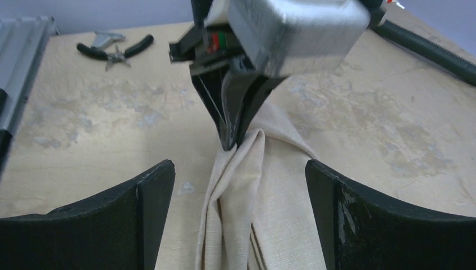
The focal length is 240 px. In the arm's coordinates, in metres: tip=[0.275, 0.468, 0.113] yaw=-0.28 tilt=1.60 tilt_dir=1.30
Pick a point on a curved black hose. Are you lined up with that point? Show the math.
Curved black hose: at (458, 66)
Where the gripper would land if lowered straight down: (239, 163)
Gap right in the image ≈ 0.336 m
Gap up in the image ≈ 0.240 m
Image right, in the arm's axes = (cos(yaw), sin(yaw)) = (cos(-0.28), sin(-0.28)) = (0.961, -0.276)
Image up, in the arm's axes = (-sin(yaw), cos(yaw)) = (0.276, 0.961)
Move = gap right × image right + gap up × image up = 0.336 × (0.961, -0.276) + 0.240 × (0.276, 0.961) = (0.389, 0.138) m
Target = tip + move = (0.275, 0.468) + (0.389, 0.138) = (0.664, 0.606) m
Length of the move = √(0.389² + 0.138²) = 0.413 m
Lined up (within 0.02 m)? 0.413 ≥ 0.02, so no
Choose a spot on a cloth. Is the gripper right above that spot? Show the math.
Cloth: at (258, 234)
Where the gripper would land if lowered straight down: (239, 163)
Gap right in the image ≈ 0.020 m
Gap up in the image ≈ -0.008 m
Image right, in the arm's axes = (cos(yaw), sin(yaw)) = (cos(-0.28), sin(-0.28)) = (0.961, -0.276)
Image up, in the arm's axes = (-sin(yaw), cos(yaw)) = (0.276, 0.961)
Move = gap right × image right + gap up × image up = 0.020 × (0.961, -0.276) + (-0.008) × (0.276, 0.961) = (0.017, -0.013) m
Target = tip + move = (0.275, 0.468) + (0.017, -0.013) = (0.292, 0.455) m
Length of the move = √(0.017² + (-0.013)²) = 0.021 m
Lined up (within 0.02 m)? 0.021 ≥ 0.02, so no
